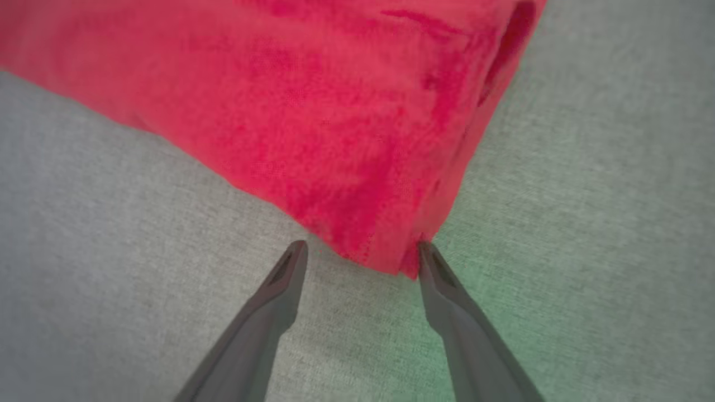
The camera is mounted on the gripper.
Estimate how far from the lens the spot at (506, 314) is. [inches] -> Somewhere near 4.3 inches.
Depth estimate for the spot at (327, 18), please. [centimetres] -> That's 10.9 centimetres.
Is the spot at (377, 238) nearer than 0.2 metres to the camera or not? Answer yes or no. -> yes
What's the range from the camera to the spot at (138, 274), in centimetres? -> Roughly 12.7 centimetres from the viewpoint.
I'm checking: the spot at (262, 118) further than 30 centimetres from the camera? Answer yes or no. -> no
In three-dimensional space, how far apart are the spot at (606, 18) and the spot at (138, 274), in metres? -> Approximately 0.237 metres.
